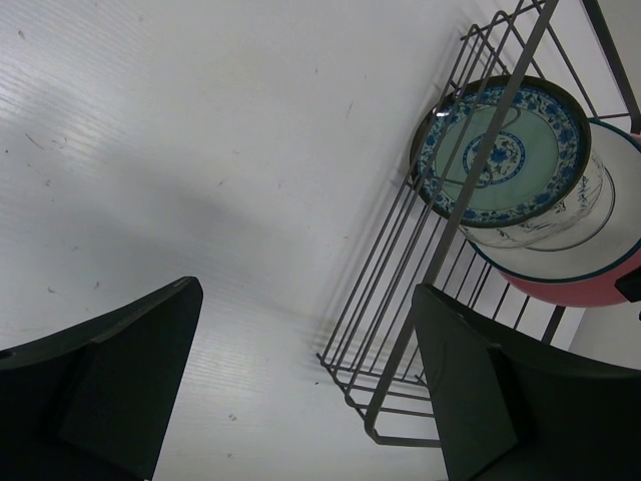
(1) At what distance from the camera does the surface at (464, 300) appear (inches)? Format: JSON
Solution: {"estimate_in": 20.6}
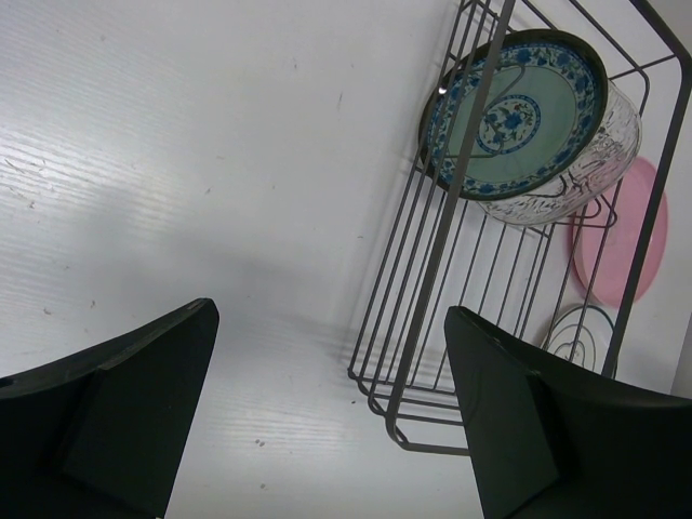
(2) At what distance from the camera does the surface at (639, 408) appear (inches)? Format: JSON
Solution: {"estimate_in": 2.2}
